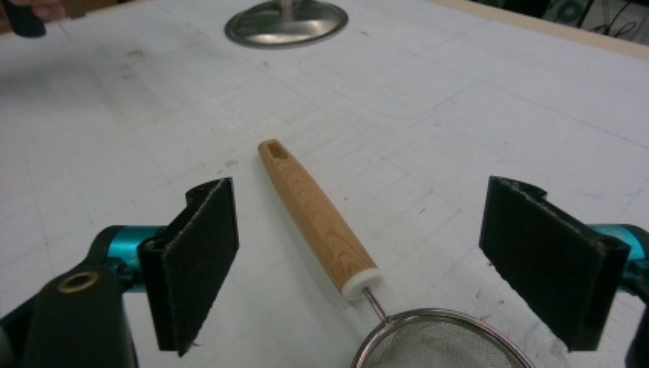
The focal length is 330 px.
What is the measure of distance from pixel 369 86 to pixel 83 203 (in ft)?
0.747

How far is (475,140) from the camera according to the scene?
229 mm

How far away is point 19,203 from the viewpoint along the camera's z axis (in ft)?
0.694

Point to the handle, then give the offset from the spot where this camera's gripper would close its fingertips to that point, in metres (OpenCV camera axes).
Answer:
(314,213), offset (-0.014, 0.008, 0.052)

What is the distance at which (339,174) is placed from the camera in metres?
0.213

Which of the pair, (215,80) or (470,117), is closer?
(470,117)

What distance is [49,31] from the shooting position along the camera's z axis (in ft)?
1.417

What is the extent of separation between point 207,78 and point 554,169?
290mm

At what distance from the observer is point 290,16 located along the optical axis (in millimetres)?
392

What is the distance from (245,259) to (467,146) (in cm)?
16.0

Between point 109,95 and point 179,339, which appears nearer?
point 179,339

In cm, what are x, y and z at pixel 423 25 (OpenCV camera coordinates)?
(11.2, -17.9, 37.5)

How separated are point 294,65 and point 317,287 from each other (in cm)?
23.4

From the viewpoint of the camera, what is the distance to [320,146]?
233 mm

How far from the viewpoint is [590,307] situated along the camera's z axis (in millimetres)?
65

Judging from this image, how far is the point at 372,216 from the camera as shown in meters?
0.187

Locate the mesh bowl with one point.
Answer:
(440,341)

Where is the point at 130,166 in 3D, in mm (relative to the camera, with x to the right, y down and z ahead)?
(-134, -12, 230)

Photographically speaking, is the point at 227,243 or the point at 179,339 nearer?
the point at 179,339
